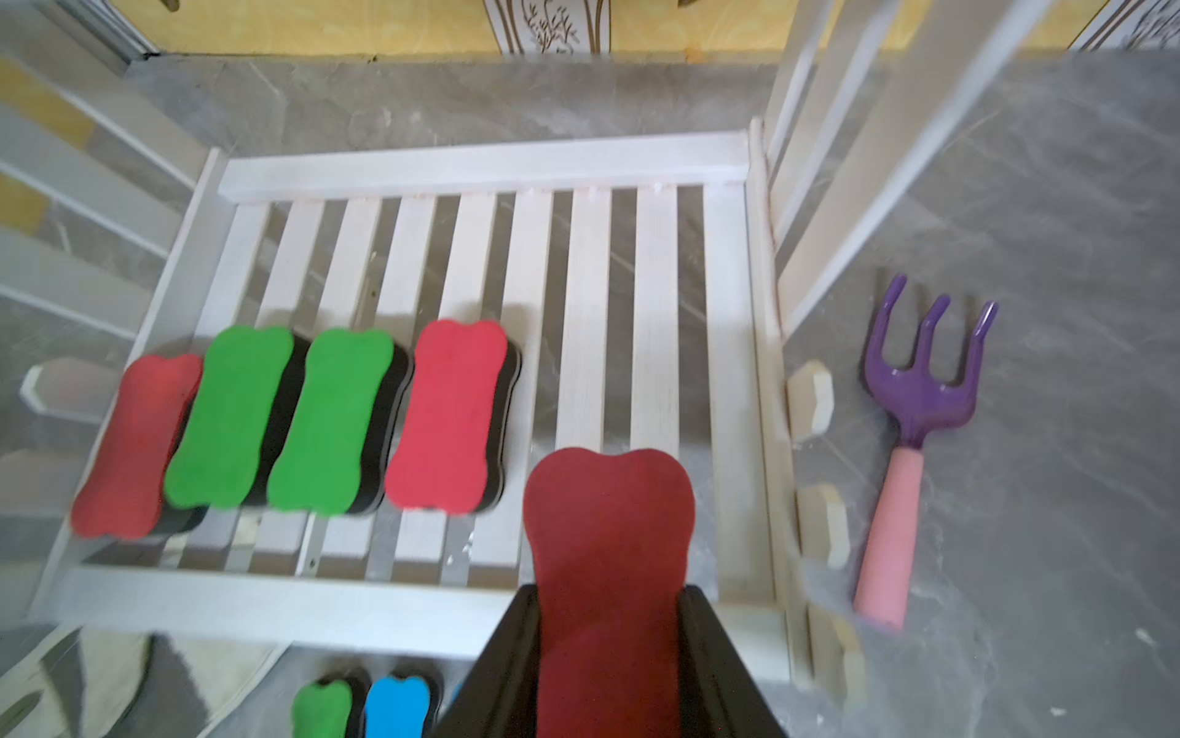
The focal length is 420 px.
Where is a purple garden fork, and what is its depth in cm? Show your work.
Pixel: (928, 406)
Endpoints: (867, 617), (938, 297)
Apparent size = √((938 - 867)² + (617 - 297)²) = 328 px
Actual size ≈ 20.8 cm
Distance from the camera = focal length × actual size / apparent size = 420 × 20.8 / 328 = 26.6 cm
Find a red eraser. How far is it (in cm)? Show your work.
Pixel: (444, 472)
Endpoints: (408, 409), (503, 422)
Apparent size = √((503 - 408)² + (422 - 409)²) = 96 px
Actual size ≈ 3.7 cm
Distance from the camera = focal length × actual size / apparent size = 420 × 3.7 / 96 = 16.2 cm
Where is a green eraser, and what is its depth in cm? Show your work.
Pixel: (326, 478)
Endpoints: (295, 412), (389, 434)
Apparent size = √((389 - 295)² + (434 - 412)²) = 97 px
Actual size ≈ 3.8 cm
Distance from the camera = focal length × actual size / apparent size = 420 × 3.8 / 97 = 16.5 cm
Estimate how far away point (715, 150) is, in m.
0.198
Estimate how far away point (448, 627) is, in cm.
14.6
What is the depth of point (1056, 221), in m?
0.323
